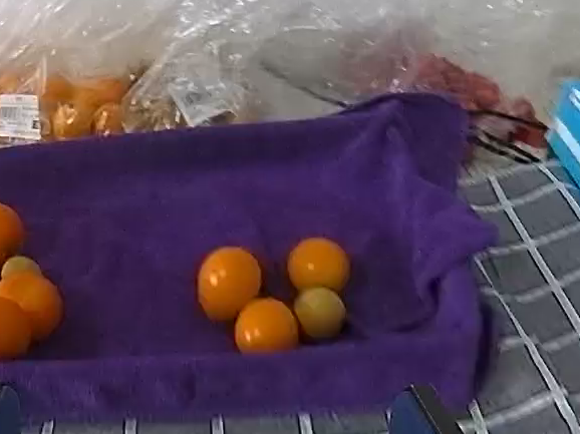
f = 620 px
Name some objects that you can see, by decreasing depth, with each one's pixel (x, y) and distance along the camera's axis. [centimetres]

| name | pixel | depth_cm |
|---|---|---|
| orange fruit | [108, 119] | 49.0 |
| orange fruit | [69, 120] | 47.8 |
| orange fruit | [316, 262] | 32.6 |
| orange fruit | [229, 278] | 31.5 |
| green fruit | [320, 312] | 30.4 |
| orange fruit | [265, 325] | 29.9 |

